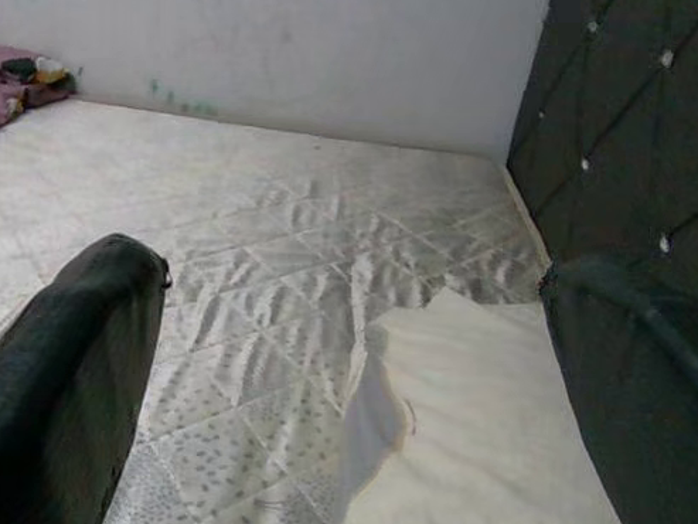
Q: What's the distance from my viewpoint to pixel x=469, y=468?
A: Looks like 39.4 centimeters.
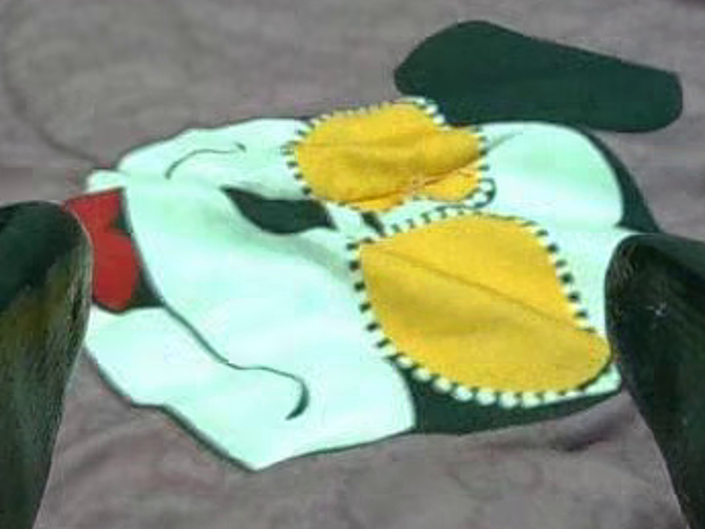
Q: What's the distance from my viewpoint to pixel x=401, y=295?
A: Looks like 22.9 centimeters.
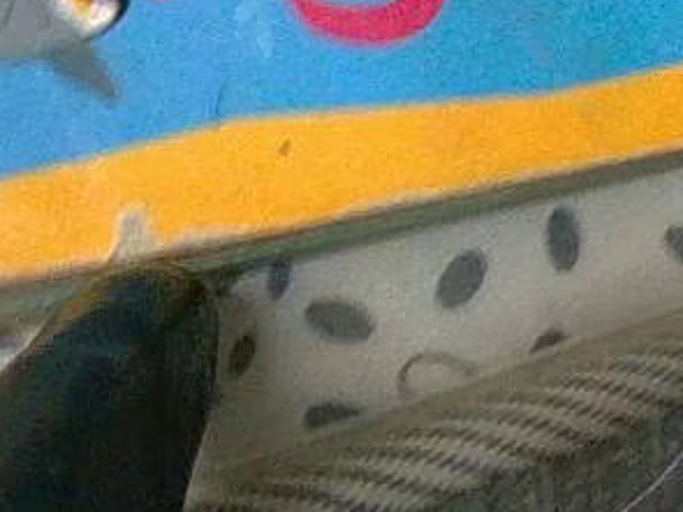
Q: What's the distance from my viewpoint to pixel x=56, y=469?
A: Looks like 6.8 centimeters.
